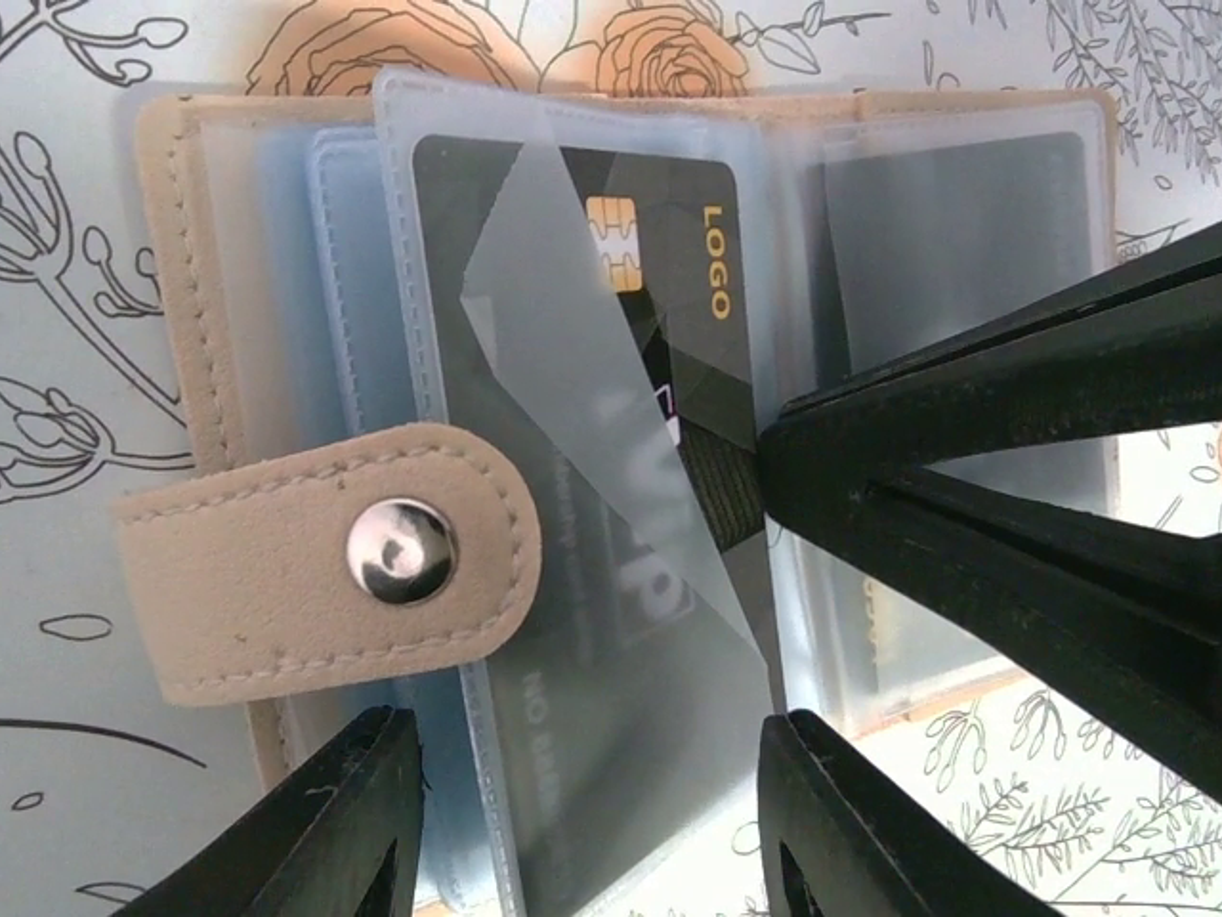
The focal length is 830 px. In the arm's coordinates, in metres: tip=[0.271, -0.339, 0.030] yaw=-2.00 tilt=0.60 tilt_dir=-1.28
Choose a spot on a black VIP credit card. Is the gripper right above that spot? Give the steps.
Black VIP credit card: at (627, 679)
Spot straight below the gripper: (585, 748)
Error right in the image ≈ 0.007 m
Error up in the image ≈ 0.006 m
Image right, in the arm's axes = (cos(yaw), sin(yaw)) = (cos(-2.00), sin(-2.00)) = (-0.416, -0.909)
Image up, in the arm's axes = (-sin(yaw), cos(yaw)) = (0.909, -0.416)
Move = error right × image right + error up × image up = 0.007 × (-0.416, -0.909) + 0.006 × (0.909, -0.416) = (0.003, -0.009) m
Goal = tip + move = (0.271, -0.339) + (0.003, -0.009) = (0.274, -0.348) m
Distance to move = √(0.003² + (-0.009)²) = 0.009 m
Lined up (within 0.02 m)? 0.009 < 0.02, so yes
